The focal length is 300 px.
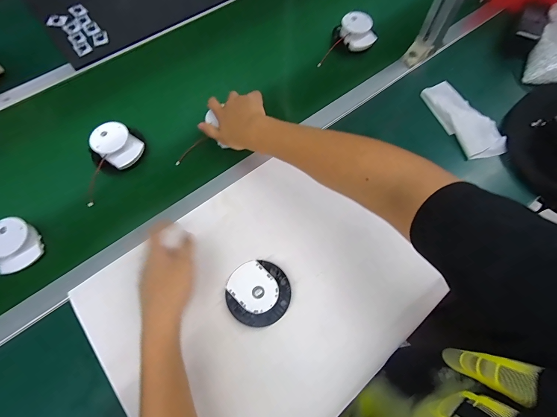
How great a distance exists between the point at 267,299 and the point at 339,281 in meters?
0.14

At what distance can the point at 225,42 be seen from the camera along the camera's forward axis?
0.90 metres

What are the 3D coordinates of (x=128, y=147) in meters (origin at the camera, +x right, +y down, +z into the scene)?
(-0.271, -0.110, 0.537)

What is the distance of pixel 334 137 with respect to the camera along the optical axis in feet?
1.21

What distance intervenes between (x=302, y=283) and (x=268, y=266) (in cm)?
9.3

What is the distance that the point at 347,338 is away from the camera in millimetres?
478

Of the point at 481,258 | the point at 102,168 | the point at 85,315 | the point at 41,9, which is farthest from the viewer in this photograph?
the point at 41,9

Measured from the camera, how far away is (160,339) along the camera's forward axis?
33.1 cm

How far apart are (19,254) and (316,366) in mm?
498

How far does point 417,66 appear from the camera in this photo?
67.4cm

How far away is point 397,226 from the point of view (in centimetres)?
34.7

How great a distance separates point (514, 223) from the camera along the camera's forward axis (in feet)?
0.86

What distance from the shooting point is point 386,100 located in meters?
0.65

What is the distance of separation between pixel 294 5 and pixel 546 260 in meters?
0.89

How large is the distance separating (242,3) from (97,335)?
0.88m

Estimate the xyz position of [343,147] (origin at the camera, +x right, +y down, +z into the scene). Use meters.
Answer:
(0.078, -0.072, 0.354)

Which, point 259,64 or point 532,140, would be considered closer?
point 532,140

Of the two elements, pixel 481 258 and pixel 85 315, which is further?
pixel 85 315

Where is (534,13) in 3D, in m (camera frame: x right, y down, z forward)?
(0.559, -0.427, 0.658)

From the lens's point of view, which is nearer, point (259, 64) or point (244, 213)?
point (244, 213)

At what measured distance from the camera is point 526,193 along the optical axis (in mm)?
539

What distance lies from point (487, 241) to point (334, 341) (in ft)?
0.97

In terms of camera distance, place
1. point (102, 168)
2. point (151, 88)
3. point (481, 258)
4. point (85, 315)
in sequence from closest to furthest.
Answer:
point (481, 258)
point (85, 315)
point (102, 168)
point (151, 88)
